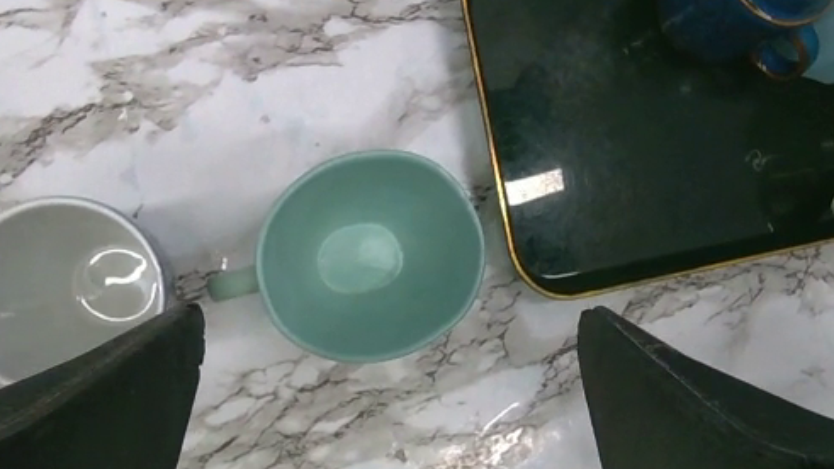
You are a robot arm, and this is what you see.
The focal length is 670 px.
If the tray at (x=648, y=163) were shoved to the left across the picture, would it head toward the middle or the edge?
The middle
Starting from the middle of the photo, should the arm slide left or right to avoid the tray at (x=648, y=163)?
Left
